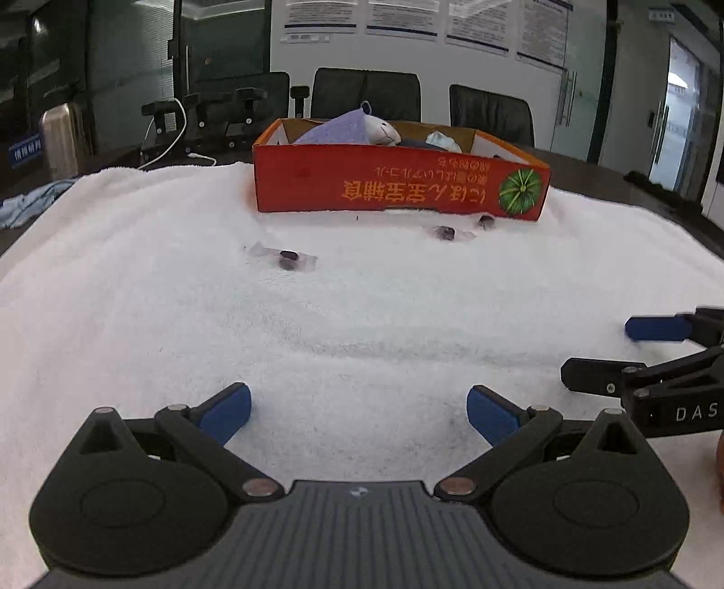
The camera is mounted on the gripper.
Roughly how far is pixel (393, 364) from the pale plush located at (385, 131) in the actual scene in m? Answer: 0.305
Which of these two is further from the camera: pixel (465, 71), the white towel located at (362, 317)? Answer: pixel (465, 71)
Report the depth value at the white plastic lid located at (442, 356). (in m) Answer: Not visible
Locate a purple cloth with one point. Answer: (337, 131)
